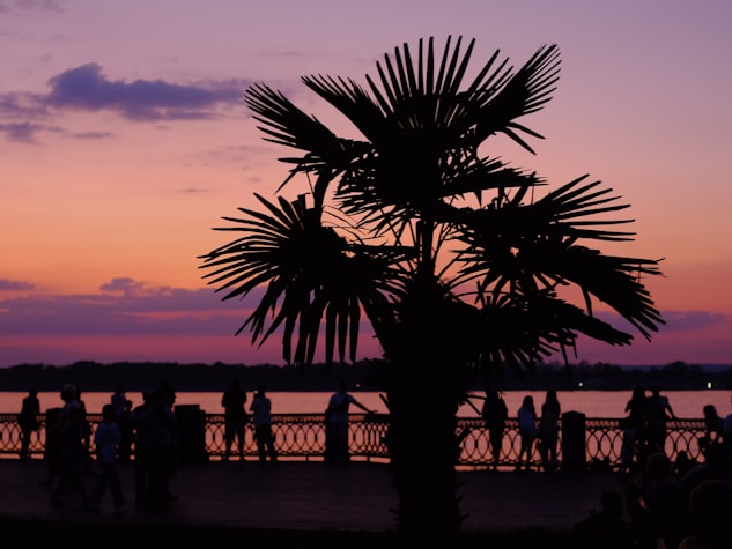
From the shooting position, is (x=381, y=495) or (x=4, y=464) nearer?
(x=381, y=495)

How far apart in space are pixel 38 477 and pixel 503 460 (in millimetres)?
10748

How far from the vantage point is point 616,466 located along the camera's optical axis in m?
29.5

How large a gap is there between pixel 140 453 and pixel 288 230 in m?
12.0

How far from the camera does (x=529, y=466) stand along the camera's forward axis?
1164 inches

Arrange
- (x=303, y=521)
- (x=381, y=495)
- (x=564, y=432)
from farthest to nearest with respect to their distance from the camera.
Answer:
(x=564, y=432)
(x=381, y=495)
(x=303, y=521)

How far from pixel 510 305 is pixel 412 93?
194 centimetres

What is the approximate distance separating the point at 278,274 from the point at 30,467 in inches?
900

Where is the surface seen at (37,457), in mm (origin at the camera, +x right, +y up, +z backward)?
(-10612, -5912, -41921)

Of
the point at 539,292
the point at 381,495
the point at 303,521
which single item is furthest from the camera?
the point at 381,495

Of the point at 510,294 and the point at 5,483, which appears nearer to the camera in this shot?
the point at 510,294

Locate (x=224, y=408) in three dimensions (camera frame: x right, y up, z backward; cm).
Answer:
(-369, -351, -3420)

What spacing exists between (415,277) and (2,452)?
28.2m

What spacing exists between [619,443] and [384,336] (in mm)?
39922

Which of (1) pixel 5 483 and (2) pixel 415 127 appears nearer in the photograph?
(2) pixel 415 127

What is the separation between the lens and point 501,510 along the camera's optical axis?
2100cm

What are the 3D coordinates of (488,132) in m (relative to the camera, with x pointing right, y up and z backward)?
(1.03, 1.20, -11.17)

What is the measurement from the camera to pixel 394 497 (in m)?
22.2

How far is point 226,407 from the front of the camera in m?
33.2

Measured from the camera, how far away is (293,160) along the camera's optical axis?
11.1 metres

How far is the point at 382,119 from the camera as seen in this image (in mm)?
10903

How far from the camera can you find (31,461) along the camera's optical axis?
110ft

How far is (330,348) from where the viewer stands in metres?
10.0
